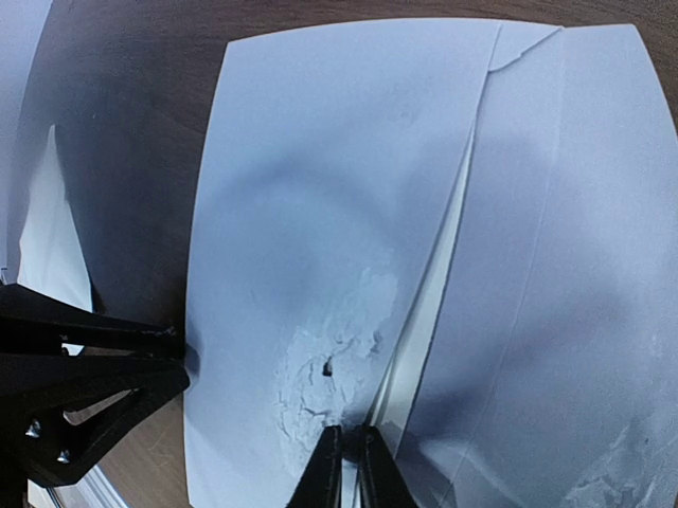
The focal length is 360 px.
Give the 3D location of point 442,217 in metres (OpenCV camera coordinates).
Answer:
(0.023, -0.008, 0.081)

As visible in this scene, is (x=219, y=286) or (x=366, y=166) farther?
(x=219, y=286)

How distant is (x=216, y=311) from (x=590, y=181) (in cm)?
11.9

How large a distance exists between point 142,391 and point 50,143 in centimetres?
26.7

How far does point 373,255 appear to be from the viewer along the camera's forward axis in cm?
9.0

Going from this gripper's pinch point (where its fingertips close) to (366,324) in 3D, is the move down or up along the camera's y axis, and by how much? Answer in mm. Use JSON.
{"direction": "up", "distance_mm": 36}

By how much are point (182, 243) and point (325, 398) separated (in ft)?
0.261

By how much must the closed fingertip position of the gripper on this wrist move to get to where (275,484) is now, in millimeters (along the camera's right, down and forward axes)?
(-27, 31, 20)

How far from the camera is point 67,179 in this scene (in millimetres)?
203

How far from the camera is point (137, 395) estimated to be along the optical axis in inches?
4.40

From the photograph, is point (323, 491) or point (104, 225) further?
point (104, 225)

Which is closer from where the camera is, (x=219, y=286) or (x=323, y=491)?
(x=323, y=491)

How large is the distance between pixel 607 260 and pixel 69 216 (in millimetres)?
284

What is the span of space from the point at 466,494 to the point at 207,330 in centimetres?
10.3

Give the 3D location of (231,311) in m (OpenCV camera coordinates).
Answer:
(-0.038, 0.020, 0.116)

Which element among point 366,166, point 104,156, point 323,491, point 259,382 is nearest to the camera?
point 323,491

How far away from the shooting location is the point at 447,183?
0.080 m

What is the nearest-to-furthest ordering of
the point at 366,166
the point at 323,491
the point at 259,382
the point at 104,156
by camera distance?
the point at 323,491 → the point at 366,166 → the point at 259,382 → the point at 104,156

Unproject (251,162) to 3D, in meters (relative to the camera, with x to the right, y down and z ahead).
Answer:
(-0.029, -0.028, 0.110)

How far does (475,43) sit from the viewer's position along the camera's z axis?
0.074 m

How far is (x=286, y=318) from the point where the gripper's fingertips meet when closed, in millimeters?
41

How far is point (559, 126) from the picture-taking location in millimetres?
67

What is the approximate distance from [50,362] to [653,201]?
0.560ft

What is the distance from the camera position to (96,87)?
0.177 m

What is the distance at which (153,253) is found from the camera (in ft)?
0.462

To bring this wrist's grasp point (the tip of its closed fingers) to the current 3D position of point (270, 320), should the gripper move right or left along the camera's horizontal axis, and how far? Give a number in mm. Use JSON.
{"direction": "left", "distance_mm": 24}

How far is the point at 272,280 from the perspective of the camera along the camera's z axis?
106 mm
